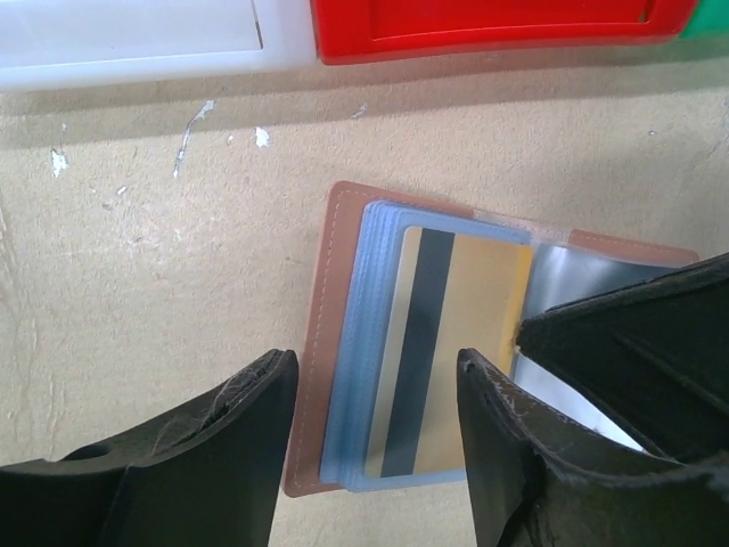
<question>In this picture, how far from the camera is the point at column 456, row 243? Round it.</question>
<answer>Depth: 17 cm.</answer>
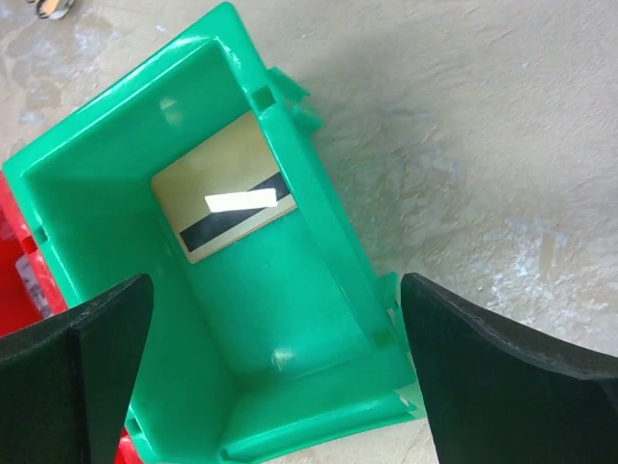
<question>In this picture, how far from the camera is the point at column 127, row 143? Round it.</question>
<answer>Depth: 18 cm.</answer>
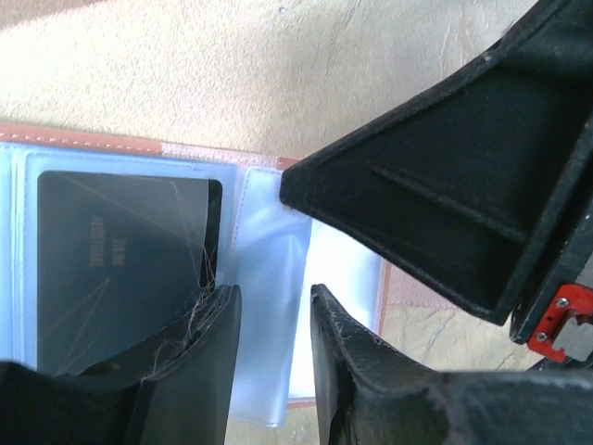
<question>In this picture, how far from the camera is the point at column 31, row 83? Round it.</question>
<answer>Depth: 12 cm.</answer>
